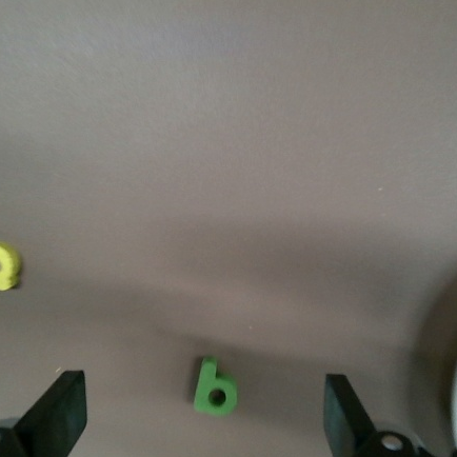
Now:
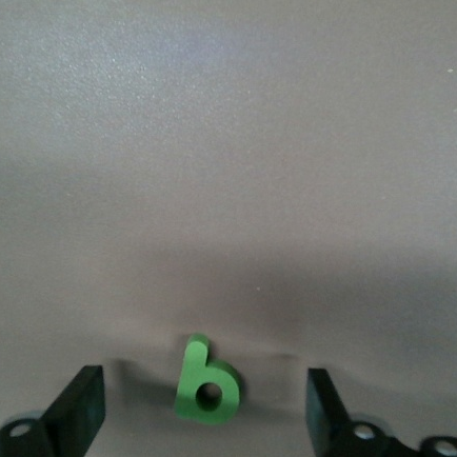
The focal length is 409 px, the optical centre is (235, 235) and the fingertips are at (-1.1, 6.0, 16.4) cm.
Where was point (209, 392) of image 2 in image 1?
[217, 394]
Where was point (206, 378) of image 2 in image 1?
[215, 386]
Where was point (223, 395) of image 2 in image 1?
[227, 398]
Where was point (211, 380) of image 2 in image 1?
[218, 387]
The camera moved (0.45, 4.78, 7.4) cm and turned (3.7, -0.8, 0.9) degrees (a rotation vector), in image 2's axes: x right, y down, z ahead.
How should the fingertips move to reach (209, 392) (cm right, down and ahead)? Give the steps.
In image 1: (217, 394)
Lens distortion: small
With the camera's turn undone = (217, 394) rotated by (-3.7, 0.8, -0.9) degrees = (225, 425)
Disparity in y = 425 - 392 = 33 px
Pixels from centre = 425 - 235 = 190 px
Depth = (focal length × move down - pixels from centre × move ahead) / disparity = (409 × 4.78 - 190 × 7.4) / 33 = (1955.02 - 1406) / 33 = 549.02 / 33 = 16.6 cm
Right of the camera = (x - centre x) × depth / focal length = (209 - 235) × 16.6 / 409 = -1.1 cm
Down from the camera = (y - centre y) × depth / focal length = (392 - 235) × 16.6 / 409 = 6.4 cm
Offset = (right, down, depth) - fingertips = (-1.1, 6.4, 16.6) - (-1.1, 6.0, 16.4) = (0.0, 0.4, 0.2) cm
Would closing now pinch that exact spot? yes
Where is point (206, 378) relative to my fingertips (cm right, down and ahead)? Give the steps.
In image 1: (215, 386)
Lens distortion: small
With the camera's turn undone = (215, 386) rotated by (-3.7, 0.8, -0.9) degrees = (223, 417)
Disparity in y = 417 - 378 = 39 px
Pixels from centre = 417 - 235 = 182 px
Depth = (focal length × move down - pixels from centre × move ahead) / disparity = (409 × 4.78 - 182 × 7.4) / 39 = (1955.02 - 1346.8) / 39 = 608.22 / 39 = 15.6 cm
Right of the camera = (x - centre x) × depth / focal length = (206 - 235) × 15.6 / 409 = -1.1 cm
Down from the camera = (y - centre y) × depth / focal length = (378 - 235) × 15.6 / 409 = 5.5 cm
Offset = (right, down, depth) - fingertips = (-1.1, 5.5, 15.6) - (-1.1, 6.0, 16.4) = (0.0, -0.5, -0.8) cm
Would closing now pinch that exact spot? yes
